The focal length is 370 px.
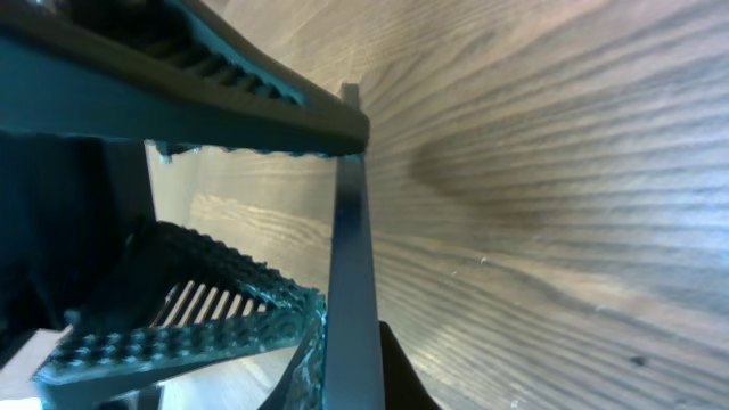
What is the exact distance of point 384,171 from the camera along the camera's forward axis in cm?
25.7

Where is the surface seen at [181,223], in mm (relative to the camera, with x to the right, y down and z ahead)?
(-369, 43, 756)

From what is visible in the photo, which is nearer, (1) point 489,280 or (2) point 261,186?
(1) point 489,280

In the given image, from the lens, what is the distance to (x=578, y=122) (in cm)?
15.7

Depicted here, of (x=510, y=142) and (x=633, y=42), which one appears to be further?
(x=510, y=142)

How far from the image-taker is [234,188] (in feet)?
1.716

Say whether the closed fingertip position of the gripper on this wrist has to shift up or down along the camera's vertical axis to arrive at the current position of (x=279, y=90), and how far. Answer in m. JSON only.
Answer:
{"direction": "up", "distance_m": 0.060}

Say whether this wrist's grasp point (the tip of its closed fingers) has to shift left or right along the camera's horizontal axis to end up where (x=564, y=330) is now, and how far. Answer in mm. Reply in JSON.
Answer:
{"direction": "right", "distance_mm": 83}

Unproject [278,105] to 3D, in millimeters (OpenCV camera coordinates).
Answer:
(-16, -19, 73)

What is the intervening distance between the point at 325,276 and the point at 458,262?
0.134 m

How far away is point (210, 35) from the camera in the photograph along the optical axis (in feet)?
0.284

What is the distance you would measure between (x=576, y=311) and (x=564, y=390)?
0.105ft

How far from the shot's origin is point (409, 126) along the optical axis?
0.795ft

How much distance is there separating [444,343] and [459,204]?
0.246 feet

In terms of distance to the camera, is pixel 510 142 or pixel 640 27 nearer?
pixel 640 27

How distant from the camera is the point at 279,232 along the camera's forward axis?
0.380 metres

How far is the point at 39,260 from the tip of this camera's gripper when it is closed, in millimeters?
88

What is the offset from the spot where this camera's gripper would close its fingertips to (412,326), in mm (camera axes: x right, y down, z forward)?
(30, 38, 123)

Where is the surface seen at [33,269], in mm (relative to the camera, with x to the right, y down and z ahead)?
(-86, 17, 97)

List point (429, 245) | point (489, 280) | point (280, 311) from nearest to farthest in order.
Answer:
point (280, 311), point (489, 280), point (429, 245)

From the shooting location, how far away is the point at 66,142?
10.0 cm

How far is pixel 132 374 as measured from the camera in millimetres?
104

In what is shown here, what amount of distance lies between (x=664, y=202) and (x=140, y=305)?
0.184 metres

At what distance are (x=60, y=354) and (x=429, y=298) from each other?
164mm

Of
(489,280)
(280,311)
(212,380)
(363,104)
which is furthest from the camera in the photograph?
(212,380)

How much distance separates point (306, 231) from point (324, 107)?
0.863ft

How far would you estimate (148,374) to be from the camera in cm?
10.6
